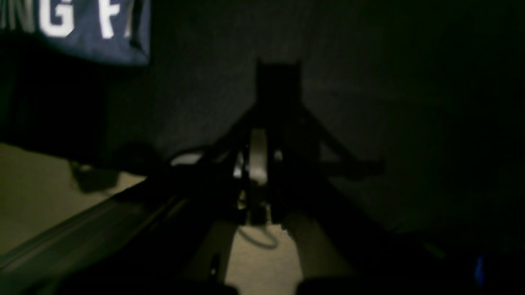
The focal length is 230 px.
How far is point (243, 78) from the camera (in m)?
0.17
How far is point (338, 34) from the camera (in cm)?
16.8
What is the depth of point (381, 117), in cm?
17.7
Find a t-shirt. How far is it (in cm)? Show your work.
Pixel: (81, 33)
Edges: (24, 33), (150, 33)
Span in pixels = 150 − 24 = 126 px
Actual span ≈ 10.2 cm
Depth = focal length × actual span ÷ span in pixels = 230 × 10.2 ÷ 126 = 18.6 cm
